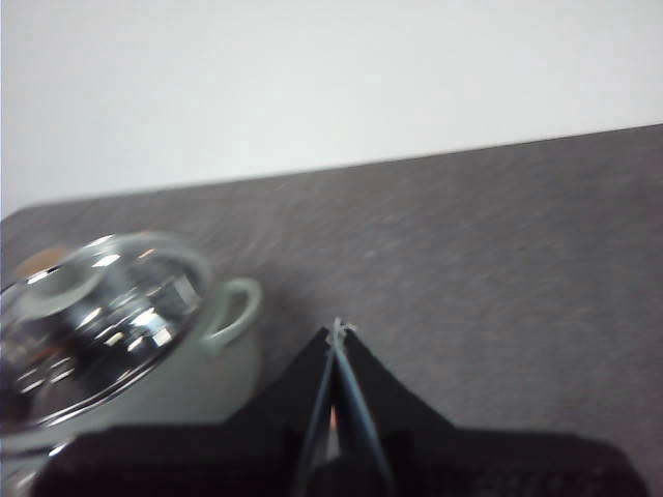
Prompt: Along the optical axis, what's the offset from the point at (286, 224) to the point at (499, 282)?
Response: -20.0 cm

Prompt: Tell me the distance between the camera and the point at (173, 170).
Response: 90.4 cm

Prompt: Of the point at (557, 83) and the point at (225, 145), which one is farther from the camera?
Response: the point at (225, 145)

